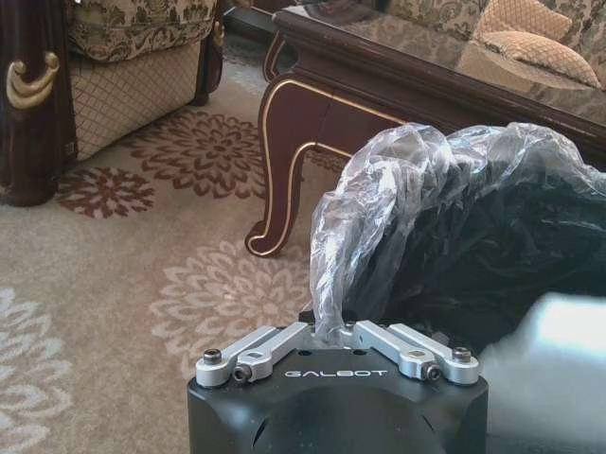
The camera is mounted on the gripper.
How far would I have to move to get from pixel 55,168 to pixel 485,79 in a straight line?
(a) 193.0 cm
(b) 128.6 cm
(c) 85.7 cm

(c)

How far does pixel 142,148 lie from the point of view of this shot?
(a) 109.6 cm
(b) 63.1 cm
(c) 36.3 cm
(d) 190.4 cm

(a)

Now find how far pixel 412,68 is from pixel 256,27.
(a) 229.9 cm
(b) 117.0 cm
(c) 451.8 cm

(a)

